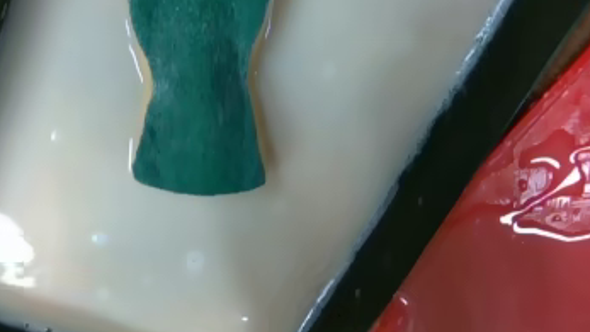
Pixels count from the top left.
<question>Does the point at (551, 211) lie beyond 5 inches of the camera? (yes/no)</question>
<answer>yes</answer>
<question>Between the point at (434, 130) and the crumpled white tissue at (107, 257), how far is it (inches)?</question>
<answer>I don't see a crumpled white tissue.</answer>
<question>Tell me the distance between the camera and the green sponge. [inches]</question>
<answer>The depth is 8.0 inches.</answer>
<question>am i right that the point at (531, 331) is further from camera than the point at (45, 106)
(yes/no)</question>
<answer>yes</answer>
